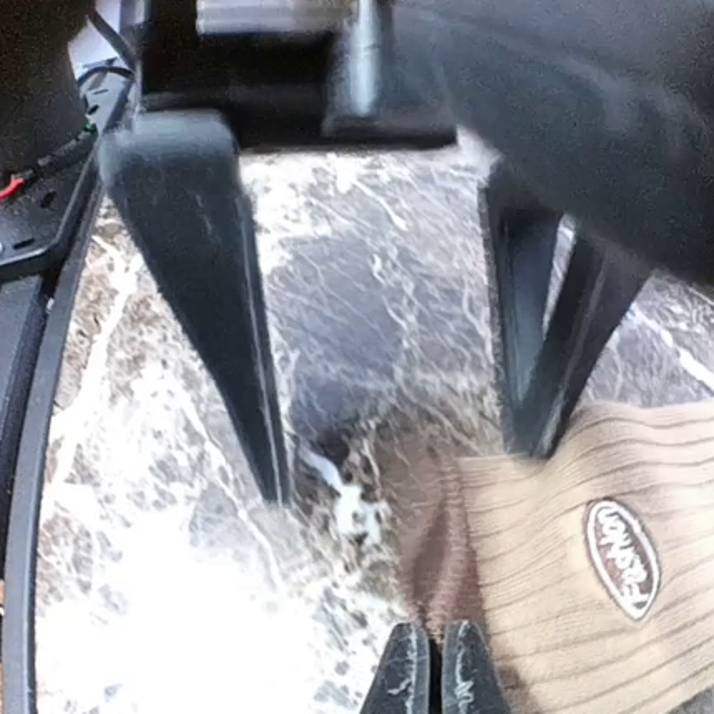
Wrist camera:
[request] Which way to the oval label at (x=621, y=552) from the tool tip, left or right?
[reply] Hmm, right.
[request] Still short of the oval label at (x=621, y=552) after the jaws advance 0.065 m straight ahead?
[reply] no
